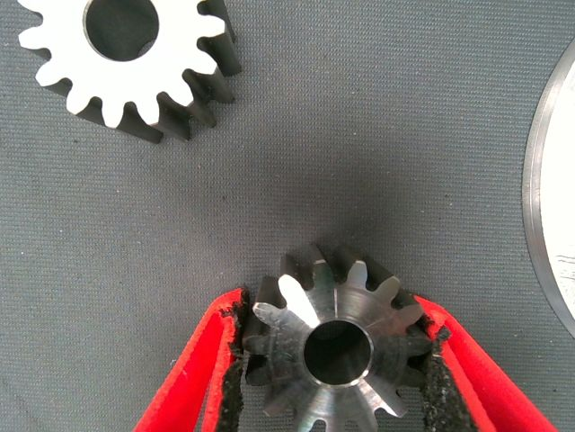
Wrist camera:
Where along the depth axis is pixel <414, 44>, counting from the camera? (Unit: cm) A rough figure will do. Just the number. 9
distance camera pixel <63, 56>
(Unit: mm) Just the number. 69
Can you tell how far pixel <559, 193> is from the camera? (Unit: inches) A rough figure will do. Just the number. 4
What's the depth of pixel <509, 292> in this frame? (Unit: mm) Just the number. 99
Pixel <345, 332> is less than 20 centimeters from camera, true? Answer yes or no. yes
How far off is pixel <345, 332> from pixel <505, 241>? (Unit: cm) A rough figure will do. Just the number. 5
